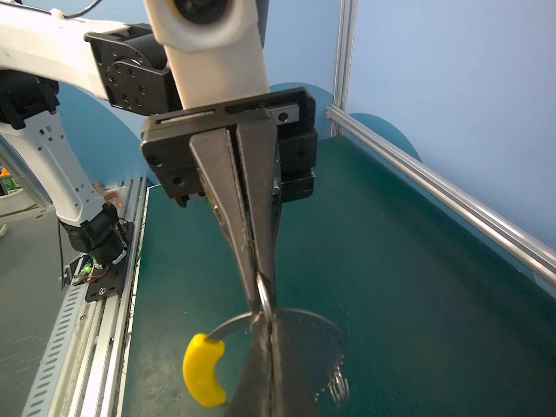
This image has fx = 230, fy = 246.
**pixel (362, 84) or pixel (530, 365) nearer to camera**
pixel (530, 365)

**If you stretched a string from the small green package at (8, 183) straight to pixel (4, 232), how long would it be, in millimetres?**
around 138mm

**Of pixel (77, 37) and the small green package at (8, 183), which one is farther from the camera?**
the small green package at (8, 183)

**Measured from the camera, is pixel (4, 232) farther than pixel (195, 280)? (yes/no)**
yes

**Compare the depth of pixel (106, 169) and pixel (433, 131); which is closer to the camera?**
pixel (433, 131)

